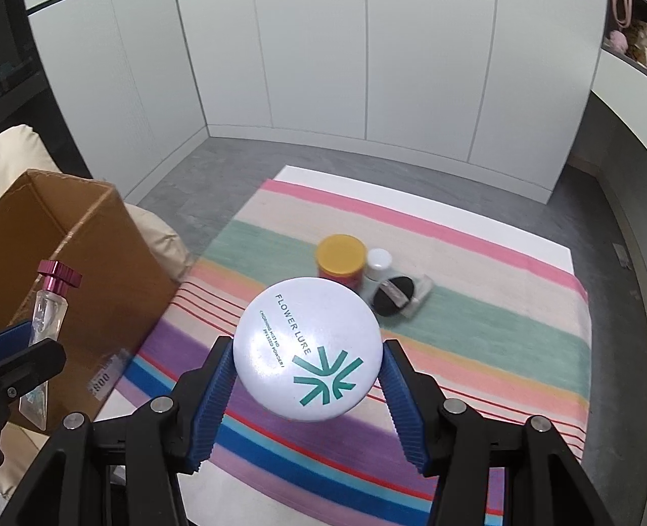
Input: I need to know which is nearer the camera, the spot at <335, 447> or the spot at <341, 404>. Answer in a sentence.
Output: Of the spot at <341, 404> and the spot at <335, 447>, the one nearer the lens is the spot at <341, 404>.
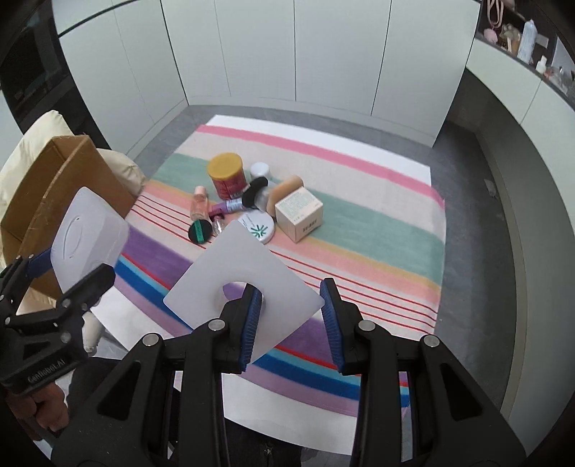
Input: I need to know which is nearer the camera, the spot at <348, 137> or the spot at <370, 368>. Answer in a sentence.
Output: Of the spot at <370, 368> and the spot at <348, 137>, the one nearer the lens is the spot at <370, 368>.
